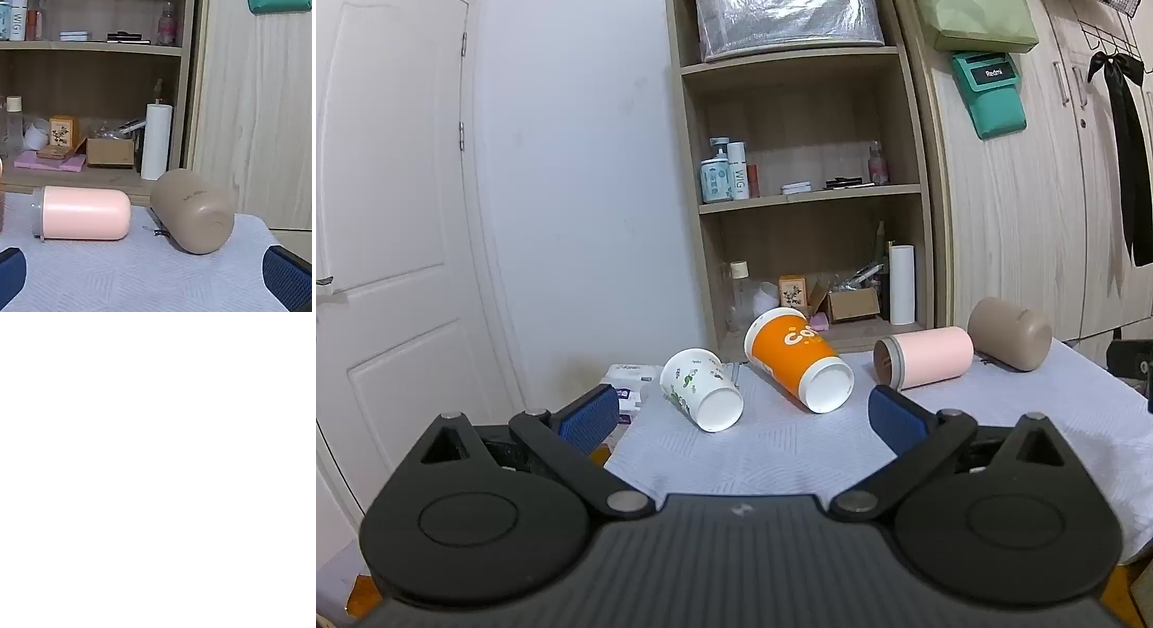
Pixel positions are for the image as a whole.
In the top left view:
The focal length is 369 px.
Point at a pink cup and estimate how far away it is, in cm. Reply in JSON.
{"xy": [83, 213], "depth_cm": 41.8}
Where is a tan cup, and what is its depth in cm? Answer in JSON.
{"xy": [191, 210], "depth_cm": 41.0}
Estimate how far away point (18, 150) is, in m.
0.980
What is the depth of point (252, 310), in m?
0.334
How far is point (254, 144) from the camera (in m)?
0.733
